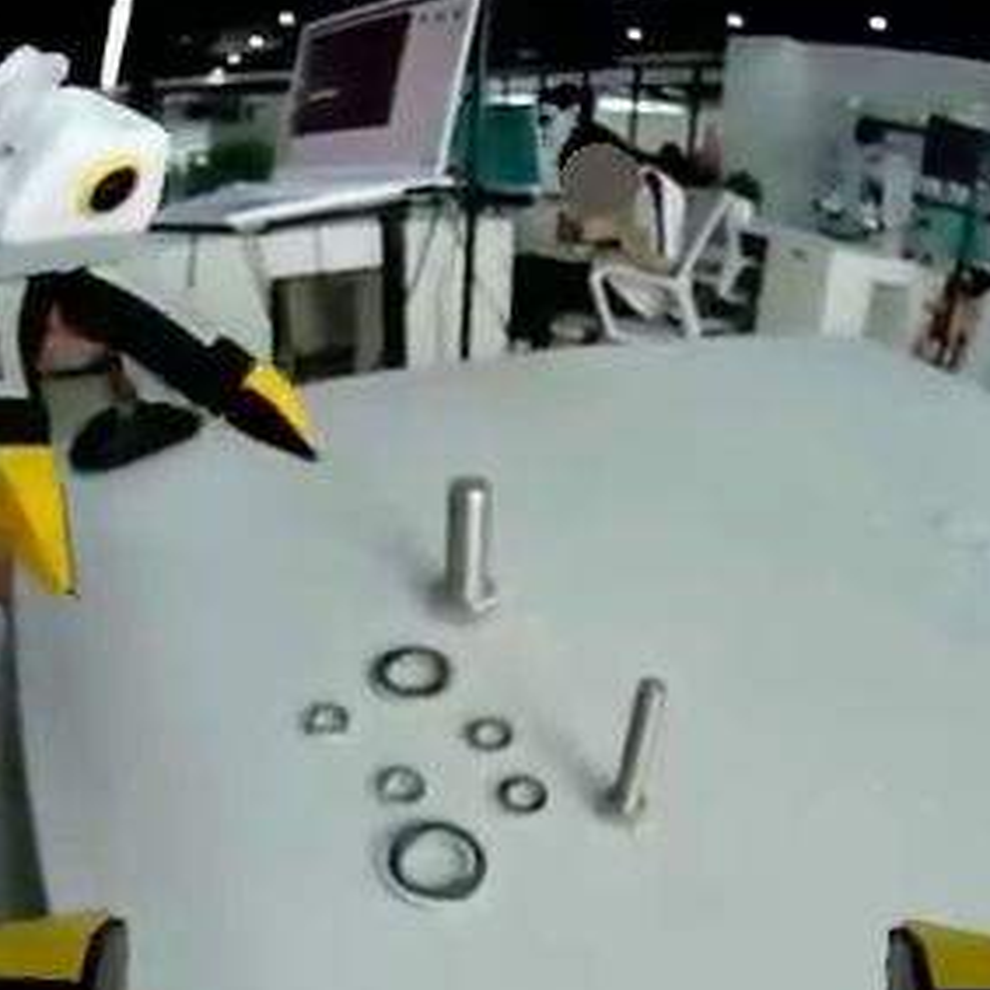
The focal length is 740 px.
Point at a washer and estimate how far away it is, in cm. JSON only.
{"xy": [439, 865], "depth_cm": 23.9}
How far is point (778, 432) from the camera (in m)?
0.599
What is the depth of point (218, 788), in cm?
26.0
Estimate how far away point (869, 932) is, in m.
0.213
